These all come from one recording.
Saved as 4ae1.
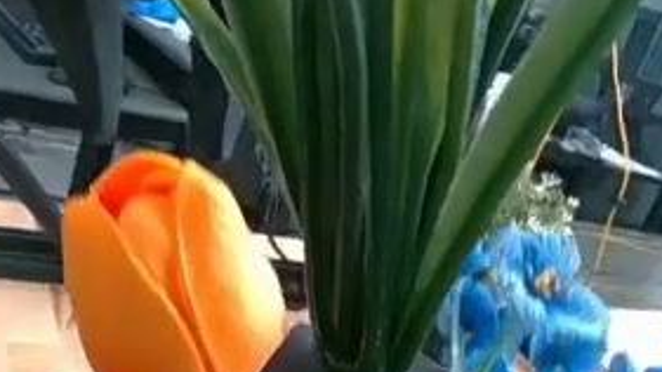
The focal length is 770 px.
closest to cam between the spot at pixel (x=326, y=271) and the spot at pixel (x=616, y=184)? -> spot at pixel (x=326, y=271)
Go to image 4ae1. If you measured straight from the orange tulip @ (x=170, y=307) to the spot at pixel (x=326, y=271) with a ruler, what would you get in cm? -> 3.9
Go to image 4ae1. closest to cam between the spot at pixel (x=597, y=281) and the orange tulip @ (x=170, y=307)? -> orange tulip @ (x=170, y=307)
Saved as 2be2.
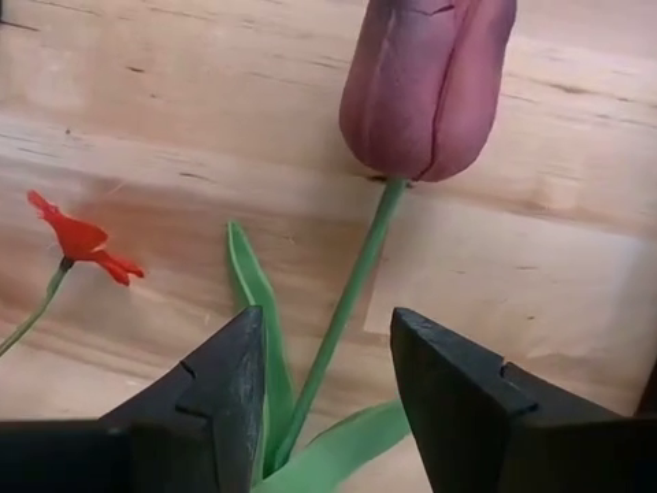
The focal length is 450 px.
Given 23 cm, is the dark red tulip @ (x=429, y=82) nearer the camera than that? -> Yes.
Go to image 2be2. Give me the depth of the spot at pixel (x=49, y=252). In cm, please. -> 13.2
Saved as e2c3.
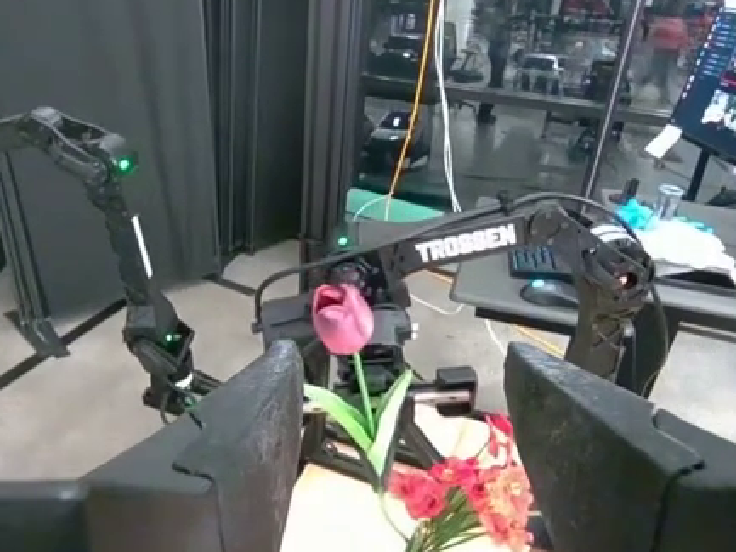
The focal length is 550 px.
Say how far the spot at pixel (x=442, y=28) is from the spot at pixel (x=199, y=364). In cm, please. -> 232.8
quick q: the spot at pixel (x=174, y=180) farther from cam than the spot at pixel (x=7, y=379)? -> Yes.
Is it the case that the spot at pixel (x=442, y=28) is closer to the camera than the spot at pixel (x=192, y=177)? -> No.
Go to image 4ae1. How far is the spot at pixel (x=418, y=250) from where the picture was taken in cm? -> 8.7
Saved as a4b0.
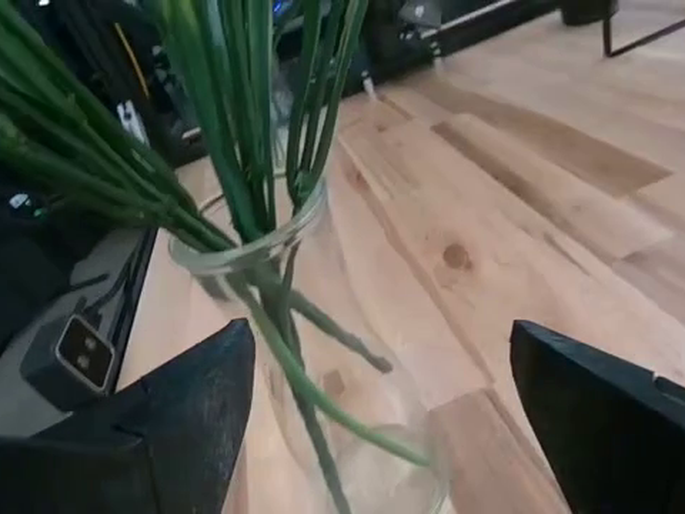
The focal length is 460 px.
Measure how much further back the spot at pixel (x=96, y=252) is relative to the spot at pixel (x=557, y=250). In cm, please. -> 244.0
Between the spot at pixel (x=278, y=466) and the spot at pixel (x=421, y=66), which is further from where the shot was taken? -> spot at pixel (x=421, y=66)
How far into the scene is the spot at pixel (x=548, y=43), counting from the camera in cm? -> 57.2
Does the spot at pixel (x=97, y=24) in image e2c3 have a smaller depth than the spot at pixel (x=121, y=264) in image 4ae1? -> No.
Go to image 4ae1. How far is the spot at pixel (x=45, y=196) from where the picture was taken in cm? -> 67.7
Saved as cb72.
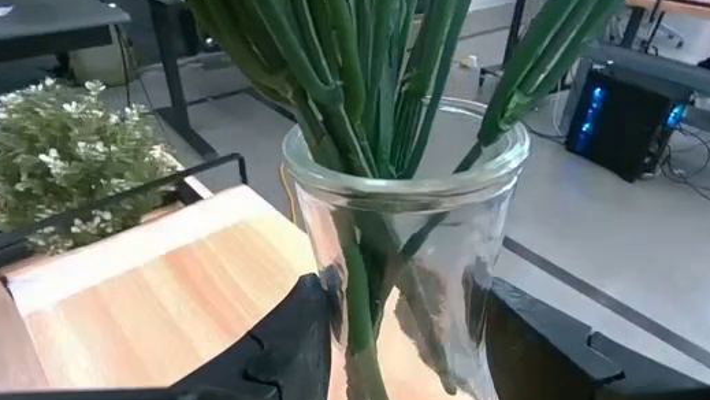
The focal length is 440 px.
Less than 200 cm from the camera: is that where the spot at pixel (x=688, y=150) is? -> No.
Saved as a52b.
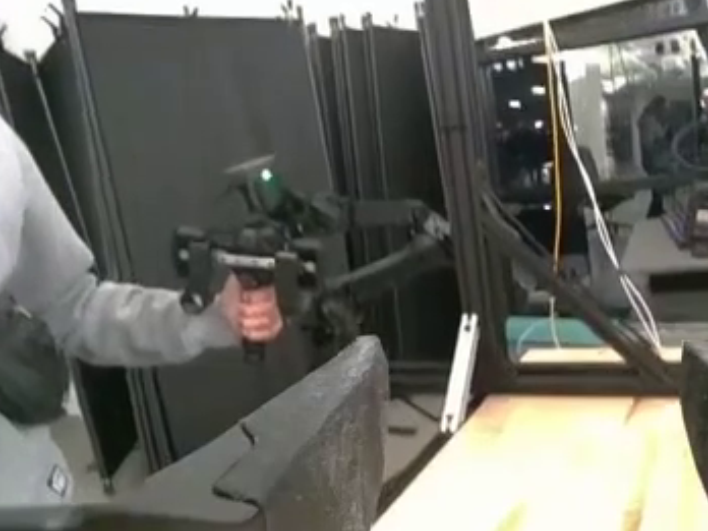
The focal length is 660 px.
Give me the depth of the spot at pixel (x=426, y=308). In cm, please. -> 314.7
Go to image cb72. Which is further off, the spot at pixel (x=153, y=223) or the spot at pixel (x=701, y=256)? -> spot at pixel (x=701, y=256)
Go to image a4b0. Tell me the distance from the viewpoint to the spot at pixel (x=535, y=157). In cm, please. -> 37.2
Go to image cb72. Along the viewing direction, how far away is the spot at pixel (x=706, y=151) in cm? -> 255.8
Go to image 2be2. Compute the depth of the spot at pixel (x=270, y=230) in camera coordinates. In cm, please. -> 13.0
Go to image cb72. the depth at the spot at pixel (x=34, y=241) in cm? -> 39.6
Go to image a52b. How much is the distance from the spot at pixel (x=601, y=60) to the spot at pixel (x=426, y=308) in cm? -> 165.7
